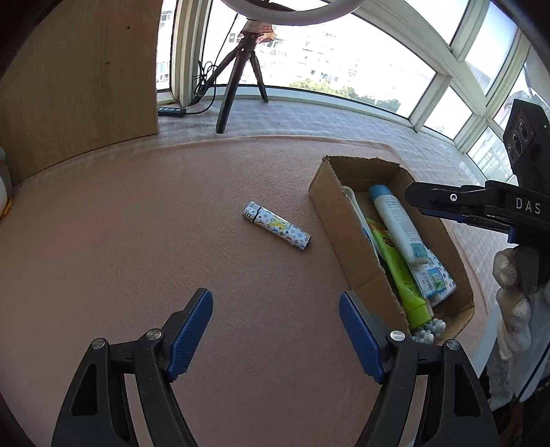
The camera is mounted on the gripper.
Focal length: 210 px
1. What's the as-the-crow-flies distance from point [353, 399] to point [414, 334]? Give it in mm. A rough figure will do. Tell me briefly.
Somewhere around 98 millimetres.
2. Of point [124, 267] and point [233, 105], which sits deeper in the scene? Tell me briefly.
Point [233, 105], I'd say.
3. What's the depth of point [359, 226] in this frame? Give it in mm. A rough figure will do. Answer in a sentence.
Its depth is about 200 millimetres.
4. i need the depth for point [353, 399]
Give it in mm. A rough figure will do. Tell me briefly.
Maybe 163 millimetres.
